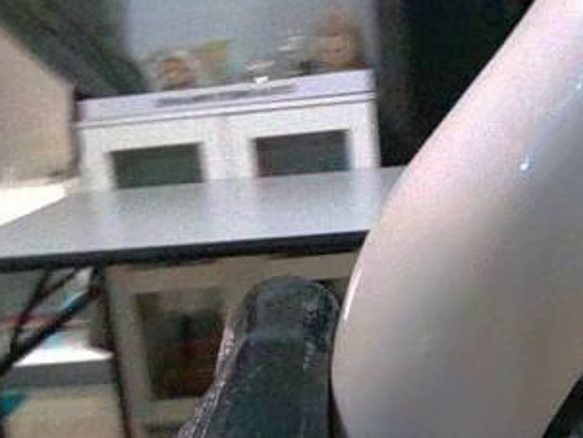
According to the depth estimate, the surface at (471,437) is 0.062 m from the camera.
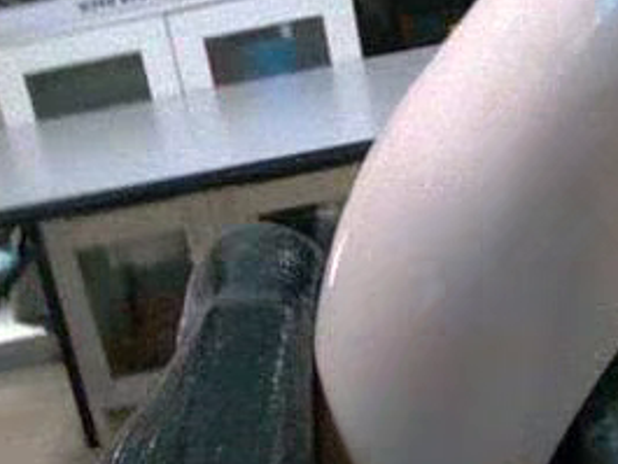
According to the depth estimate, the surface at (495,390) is 0.061 m from the camera.
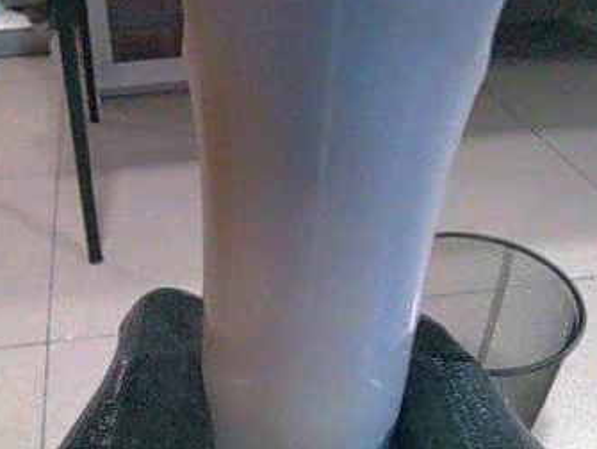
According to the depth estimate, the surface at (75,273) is 1.143 m from the camera.
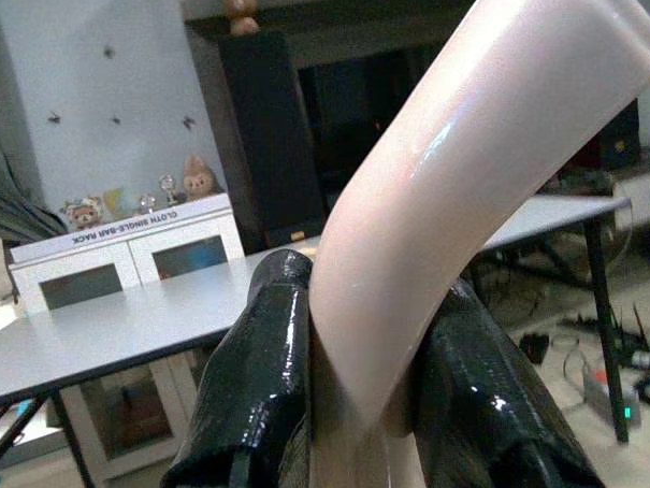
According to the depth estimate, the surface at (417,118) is 0.062 m from the camera.
